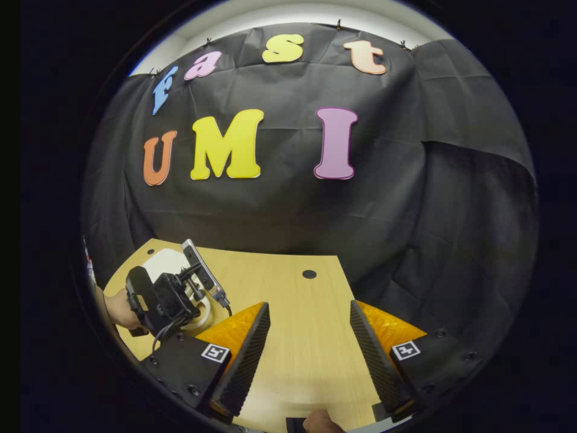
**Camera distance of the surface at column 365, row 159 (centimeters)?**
It's 66.6 cm away.

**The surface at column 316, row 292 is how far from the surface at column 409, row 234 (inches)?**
Approximately 22.3 in.

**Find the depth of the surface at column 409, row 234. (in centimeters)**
77.2 cm, roughly.

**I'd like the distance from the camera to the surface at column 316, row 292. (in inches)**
Its depth is about 22.6 in.

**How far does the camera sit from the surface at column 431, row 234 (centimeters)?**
67.3 cm.

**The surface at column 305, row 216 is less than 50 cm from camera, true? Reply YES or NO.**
NO

